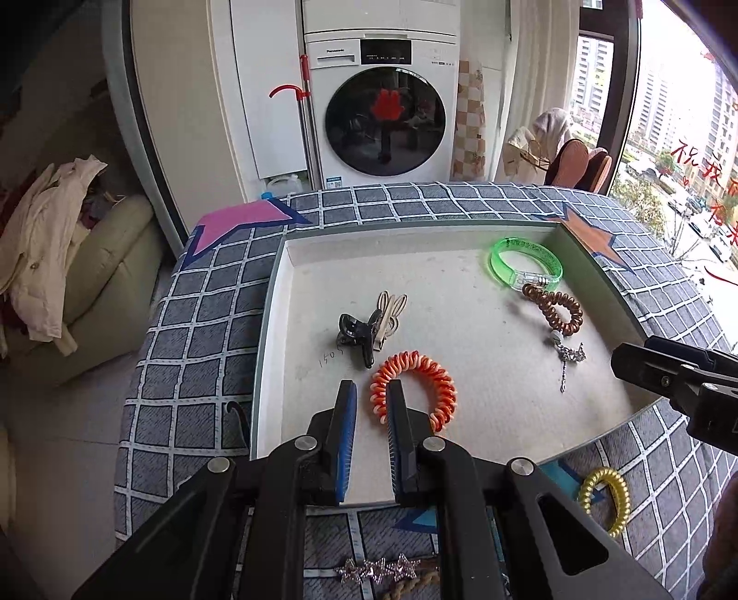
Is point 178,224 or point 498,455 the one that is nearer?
point 498,455

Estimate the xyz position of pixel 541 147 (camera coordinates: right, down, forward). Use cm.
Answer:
(58.0, -57.7, 72.3)

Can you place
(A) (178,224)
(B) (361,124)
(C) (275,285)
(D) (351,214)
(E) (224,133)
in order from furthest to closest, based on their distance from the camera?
(B) (361,124), (A) (178,224), (E) (224,133), (D) (351,214), (C) (275,285)

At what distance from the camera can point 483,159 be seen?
1.173m

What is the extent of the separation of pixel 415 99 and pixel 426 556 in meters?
1.262

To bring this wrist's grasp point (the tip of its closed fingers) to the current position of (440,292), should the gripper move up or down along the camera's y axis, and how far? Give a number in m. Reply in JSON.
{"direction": "up", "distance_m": 0.054}

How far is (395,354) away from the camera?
19.5 cm

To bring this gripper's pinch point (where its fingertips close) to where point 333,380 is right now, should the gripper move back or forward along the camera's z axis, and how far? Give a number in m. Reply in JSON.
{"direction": "forward", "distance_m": 0.054}

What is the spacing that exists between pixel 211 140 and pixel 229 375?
0.823 m

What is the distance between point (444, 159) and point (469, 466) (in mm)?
1339

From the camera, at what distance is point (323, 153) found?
1.020 metres

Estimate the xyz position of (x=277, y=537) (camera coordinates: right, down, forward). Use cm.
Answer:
(-1.9, 4.4, 4.2)

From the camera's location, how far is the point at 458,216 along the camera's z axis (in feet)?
1.035

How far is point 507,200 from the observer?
1.147 ft

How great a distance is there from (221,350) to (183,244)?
3.092 feet

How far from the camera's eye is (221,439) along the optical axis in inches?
6.31

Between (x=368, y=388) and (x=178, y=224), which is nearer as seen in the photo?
(x=368, y=388)

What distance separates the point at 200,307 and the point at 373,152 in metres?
1.061

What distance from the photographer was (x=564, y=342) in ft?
0.634

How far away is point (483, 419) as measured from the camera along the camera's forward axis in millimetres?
161

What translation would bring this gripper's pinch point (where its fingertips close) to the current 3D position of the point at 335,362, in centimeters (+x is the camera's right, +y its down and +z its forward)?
(-2.5, -0.3, 6.3)

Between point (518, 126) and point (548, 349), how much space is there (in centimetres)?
114.2

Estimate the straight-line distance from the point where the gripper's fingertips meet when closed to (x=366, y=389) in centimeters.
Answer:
5.0

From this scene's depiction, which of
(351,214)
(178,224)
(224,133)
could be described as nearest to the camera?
(351,214)

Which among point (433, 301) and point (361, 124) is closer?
point (433, 301)

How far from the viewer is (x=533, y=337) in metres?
0.198

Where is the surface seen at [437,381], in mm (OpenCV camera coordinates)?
(41, 41, 171)
